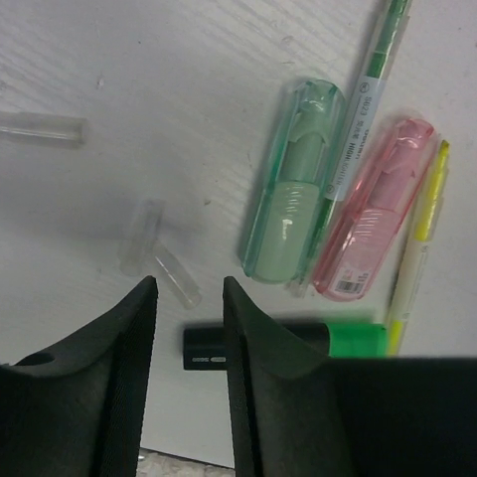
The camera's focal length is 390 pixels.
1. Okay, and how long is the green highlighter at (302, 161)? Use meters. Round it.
0.08 meters.
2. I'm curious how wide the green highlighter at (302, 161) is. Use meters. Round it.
0.02 meters.
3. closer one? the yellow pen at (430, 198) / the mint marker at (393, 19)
The mint marker.
